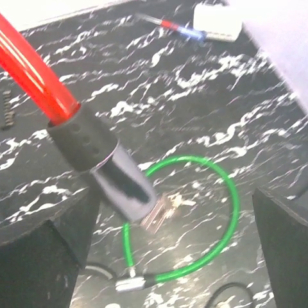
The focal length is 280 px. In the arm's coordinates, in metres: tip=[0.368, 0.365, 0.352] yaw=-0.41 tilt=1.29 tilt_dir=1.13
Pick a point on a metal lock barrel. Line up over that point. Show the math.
Metal lock barrel: at (122, 182)
Going straight down, the gripper lands at: (155, 249)
Offset right in the image ≈ -0.026 m
Offset up in the image ≈ -0.005 m (as if seen from straight overhead; perspective puts the point's pixel above the landing spot)
Image right, in the arm's axes = (cos(yaw), sin(yaw)) = (cos(-0.41), sin(-0.41)) = (0.917, -0.399)
Image up, in the arm's axes = (-sin(yaw), cos(yaw)) = (0.399, 0.917)
Move = offset right · image right + offset up · image up = -0.026 · (0.917, -0.399) + (-0.005) · (0.399, 0.917) = (-0.026, 0.006) m
New position = tip + move = (0.368, 0.365) + (-0.026, 0.006) = (0.342, 0.371) m
Distance to move = √((-0.026)² + 0.006²) = 0.027 m
Lined up before the move (within 0.02 m)? 0.027 ≥ 0.02, so no
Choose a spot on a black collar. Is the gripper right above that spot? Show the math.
Black collar: at (81, 141)
Going straight down, the gripper lands at: (155, 249)
Offset right in the image ≈ -0.042 m
Offset up in the image ≈ 0.008 m
Image right, in the arm's axes = (cos(yaw), sin(yaw)) = (cos(-0.41), sin(-0.41)) = (0.917, -0.399)
Image up, in the arm's axes = (-sin(yaw), cos(yaw)) = (0.399, 0.917)
Move = offset right · image right + offset up · image up = -0.042 · (0.917, -0.399) + 0.008 · (0.399, 0.917) = (-0.035, 0.024) m
New position = tip + move = (0.368, 0.365) + (-0.035, 0.024) = (0.333, 0.389) m
Distance to move = √((-0.035)² + 0.024²) = 0.042 m
Lined up (within 0.02 m)? 0.042 ≥ 0.02, so no
